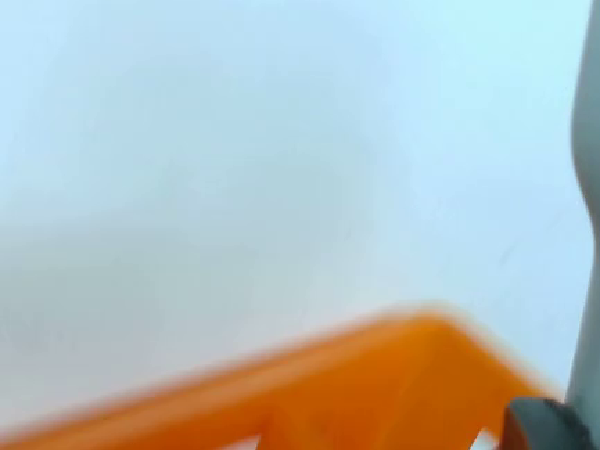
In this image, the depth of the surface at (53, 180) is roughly 21.0 cm.
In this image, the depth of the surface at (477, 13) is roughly 29.3 cm.
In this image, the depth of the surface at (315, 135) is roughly 26.5 cm.
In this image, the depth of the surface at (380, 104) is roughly 27.7 cm.
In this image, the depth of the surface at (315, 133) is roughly 26.5 cm.
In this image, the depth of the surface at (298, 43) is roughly 24.4 cm.
